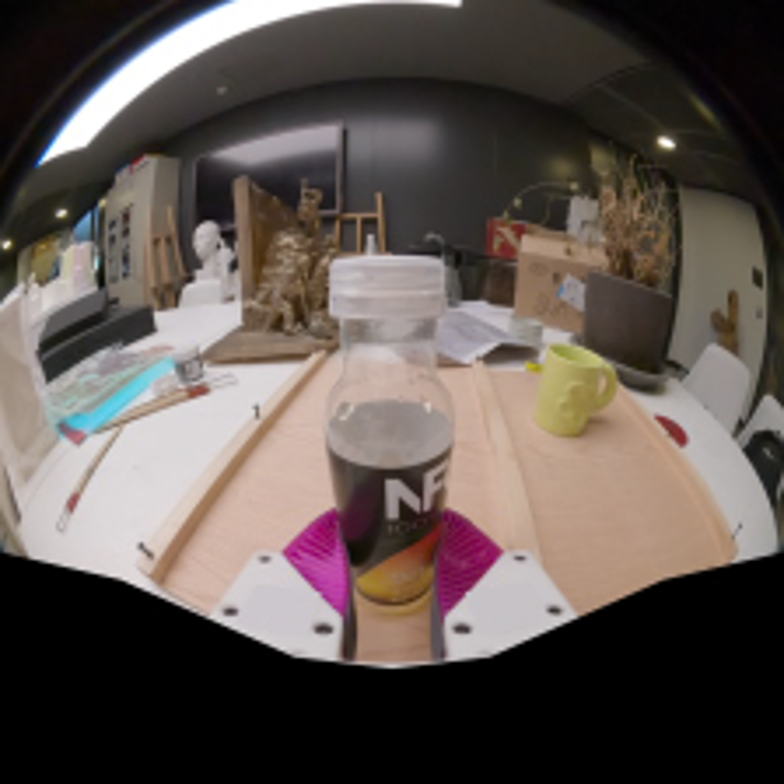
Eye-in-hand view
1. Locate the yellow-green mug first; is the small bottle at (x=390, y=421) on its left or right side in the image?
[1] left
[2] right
1
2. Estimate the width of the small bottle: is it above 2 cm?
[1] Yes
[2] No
1
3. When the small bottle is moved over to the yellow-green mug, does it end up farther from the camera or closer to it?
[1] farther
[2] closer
1
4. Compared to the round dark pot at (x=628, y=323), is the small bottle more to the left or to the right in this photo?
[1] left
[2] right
1
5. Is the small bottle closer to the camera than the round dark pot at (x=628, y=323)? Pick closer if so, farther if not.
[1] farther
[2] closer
2
